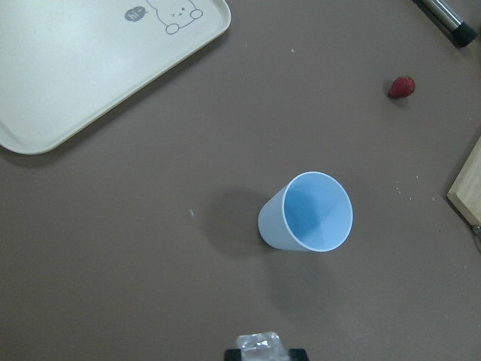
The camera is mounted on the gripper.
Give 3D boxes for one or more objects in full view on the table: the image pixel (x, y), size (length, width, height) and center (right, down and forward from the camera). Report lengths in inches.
1. light blue cup: [313, 212]; [3.1, 2.9, 3.4]; [2.4, 1.5, 14.4] in

